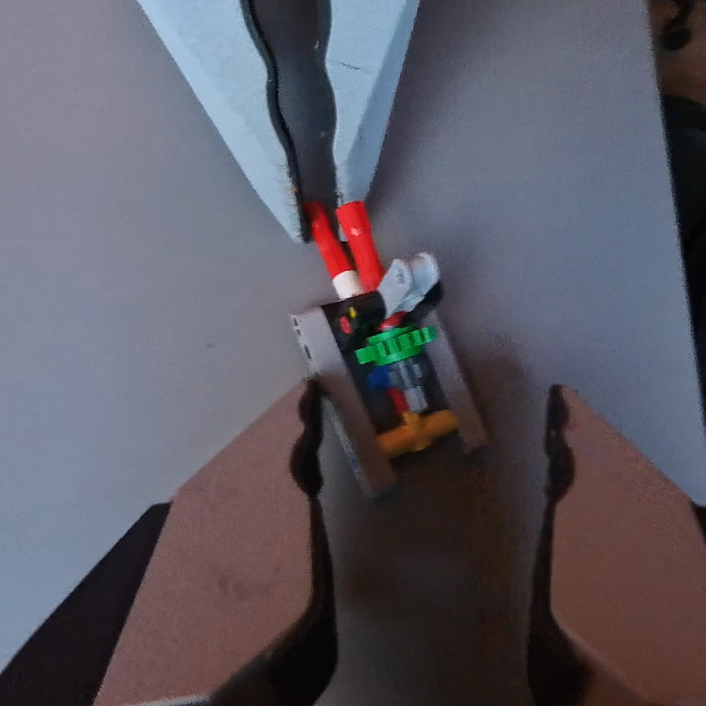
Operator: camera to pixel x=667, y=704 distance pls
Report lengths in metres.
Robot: 0.051 meters
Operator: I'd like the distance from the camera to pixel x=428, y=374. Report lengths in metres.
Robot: 0.148 meters
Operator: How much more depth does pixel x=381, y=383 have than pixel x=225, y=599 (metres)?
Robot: 0.070 meters
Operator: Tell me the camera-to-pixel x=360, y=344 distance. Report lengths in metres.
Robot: 0.145 meters
